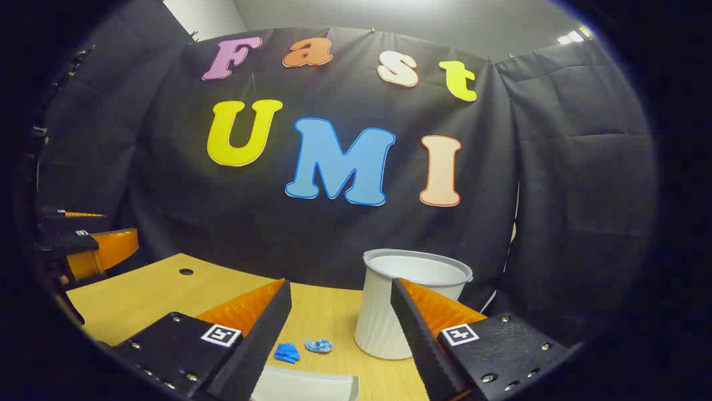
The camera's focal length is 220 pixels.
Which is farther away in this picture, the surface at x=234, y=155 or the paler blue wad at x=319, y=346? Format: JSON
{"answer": "surface at x=234, y=155"}

